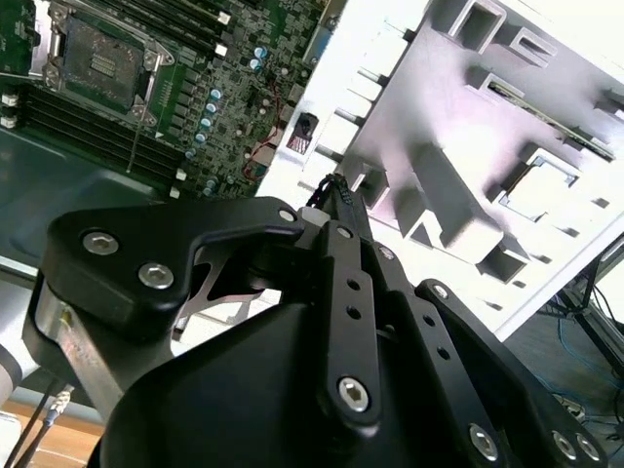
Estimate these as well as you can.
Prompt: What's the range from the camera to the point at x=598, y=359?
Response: ~66.1 in.

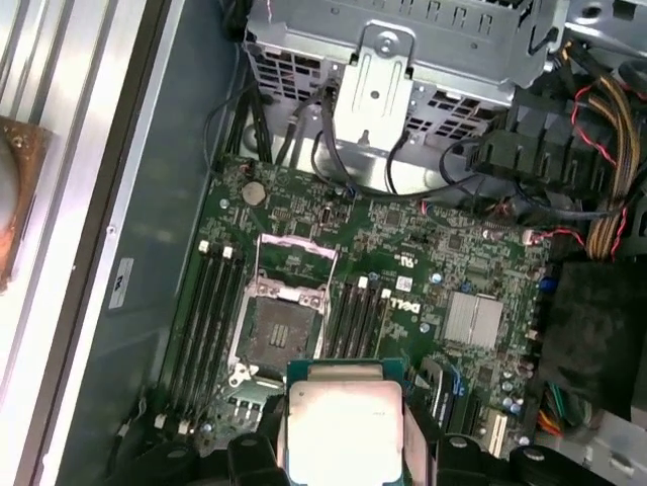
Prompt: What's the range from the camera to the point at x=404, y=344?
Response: ~13.7 in.

